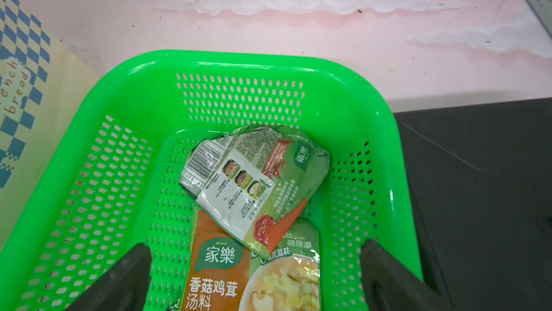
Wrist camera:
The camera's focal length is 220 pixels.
Q: What forward distance along the tool axis separates the fingertips from the green basket at (129, 95), in cm? No need to be exact.
A: Around 15 cm
Q: Left/right offset of the green basket at (129, 95) with respect to the end effector, in cm? No need to be exact.
A: Left 12 cm
